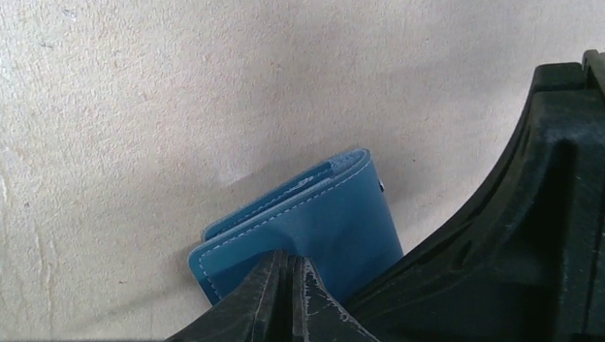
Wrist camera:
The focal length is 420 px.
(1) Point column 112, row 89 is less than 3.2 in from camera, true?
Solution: no
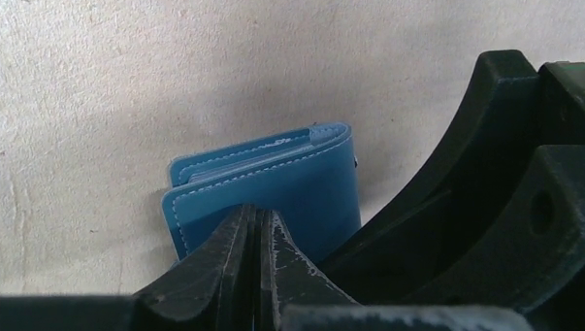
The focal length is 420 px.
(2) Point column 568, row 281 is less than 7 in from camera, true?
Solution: yes
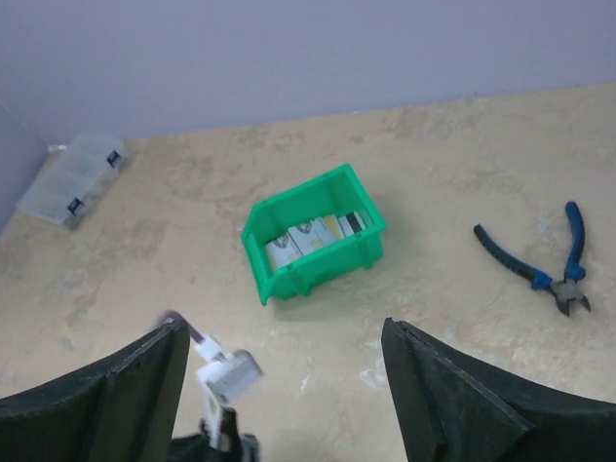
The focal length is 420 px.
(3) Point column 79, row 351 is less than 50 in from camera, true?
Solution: yes
